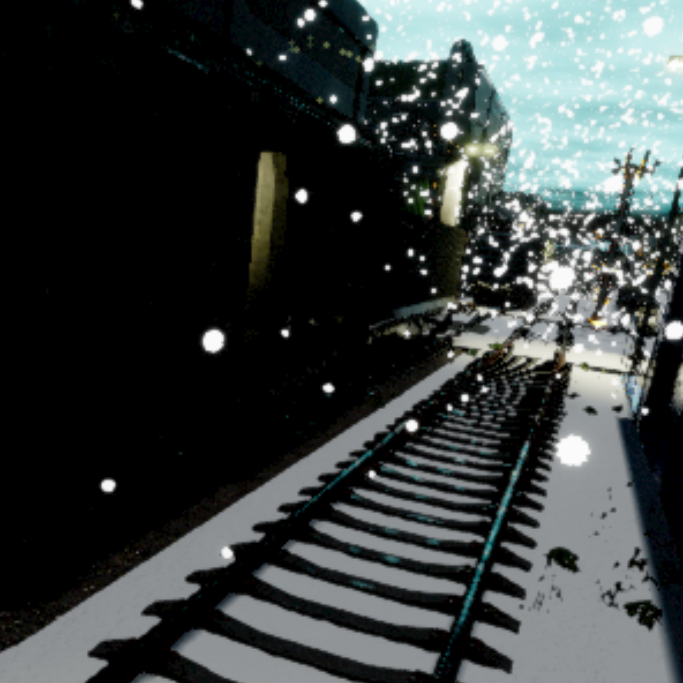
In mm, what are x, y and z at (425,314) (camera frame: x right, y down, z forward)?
(2486, -643, 23234)

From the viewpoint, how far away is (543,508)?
1023 centimetres

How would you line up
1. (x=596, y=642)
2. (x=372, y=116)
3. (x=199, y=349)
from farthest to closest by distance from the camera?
1. (x=372, y=116)
2. (x=199, y=349)
3. (x=596, y=642)

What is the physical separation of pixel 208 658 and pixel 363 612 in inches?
67.1

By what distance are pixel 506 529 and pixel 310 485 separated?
2.72 meters

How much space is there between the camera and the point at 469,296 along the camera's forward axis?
67.0 metres

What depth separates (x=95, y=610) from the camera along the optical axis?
607cm

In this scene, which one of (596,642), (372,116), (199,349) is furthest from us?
(372,116)

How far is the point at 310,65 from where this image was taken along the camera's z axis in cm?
2472

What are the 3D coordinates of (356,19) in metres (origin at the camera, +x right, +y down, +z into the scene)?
(0.36, -10.60, 27.46)

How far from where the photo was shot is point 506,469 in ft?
38.7

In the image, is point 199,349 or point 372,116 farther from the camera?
point 372,116

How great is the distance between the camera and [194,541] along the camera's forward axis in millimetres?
7846

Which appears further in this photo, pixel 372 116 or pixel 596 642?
pixel 372 116

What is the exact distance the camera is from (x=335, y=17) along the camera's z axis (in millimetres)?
25613

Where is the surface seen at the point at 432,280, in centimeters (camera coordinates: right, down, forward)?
(281, -175, 2446)

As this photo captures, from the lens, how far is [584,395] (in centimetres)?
2129

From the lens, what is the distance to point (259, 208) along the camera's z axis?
54.5 ft

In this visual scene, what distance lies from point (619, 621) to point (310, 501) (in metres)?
3.50

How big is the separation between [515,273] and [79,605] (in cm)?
4807

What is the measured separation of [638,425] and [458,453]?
6637 mm

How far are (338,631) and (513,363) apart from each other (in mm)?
20047
